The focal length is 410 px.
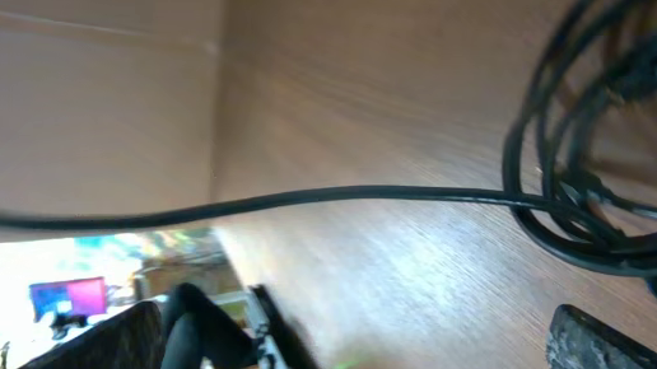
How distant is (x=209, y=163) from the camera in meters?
0.937

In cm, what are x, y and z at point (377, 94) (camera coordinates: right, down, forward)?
(4.5, -8.1, 37.3)

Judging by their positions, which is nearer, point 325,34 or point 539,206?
point 539,206

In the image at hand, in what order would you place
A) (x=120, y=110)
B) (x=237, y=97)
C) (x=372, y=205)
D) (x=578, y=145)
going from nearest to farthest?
(x=578, y=145)
(x=372, y=205)
(x=237, y=97)
(x=120, y=110)

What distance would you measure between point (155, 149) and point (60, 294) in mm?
1920

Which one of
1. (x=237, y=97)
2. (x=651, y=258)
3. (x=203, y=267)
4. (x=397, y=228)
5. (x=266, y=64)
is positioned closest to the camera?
(x=651, y=258)

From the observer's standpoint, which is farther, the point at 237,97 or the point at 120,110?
the point at 120,110

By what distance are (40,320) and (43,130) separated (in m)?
2.042

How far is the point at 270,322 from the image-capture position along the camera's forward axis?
59.1 cm

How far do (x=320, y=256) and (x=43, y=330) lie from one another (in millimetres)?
2586

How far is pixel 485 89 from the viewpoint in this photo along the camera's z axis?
0.264 m

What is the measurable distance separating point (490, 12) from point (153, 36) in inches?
28.03

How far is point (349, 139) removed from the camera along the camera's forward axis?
0.418m

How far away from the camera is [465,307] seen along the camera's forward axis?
0.286 meters

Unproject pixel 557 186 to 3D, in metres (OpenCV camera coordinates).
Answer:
(0.128, 0.001, 0.222)

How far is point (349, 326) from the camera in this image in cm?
42.9

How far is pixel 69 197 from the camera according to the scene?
2.742 ft

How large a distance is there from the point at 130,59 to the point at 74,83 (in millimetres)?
105

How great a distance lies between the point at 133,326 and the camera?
0.089 metres

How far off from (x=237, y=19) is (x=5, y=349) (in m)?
2.523

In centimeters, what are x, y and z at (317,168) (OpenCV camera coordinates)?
(-1.1, -1.8, 48.0)

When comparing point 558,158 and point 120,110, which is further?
point 120,110

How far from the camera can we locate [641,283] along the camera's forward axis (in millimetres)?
186
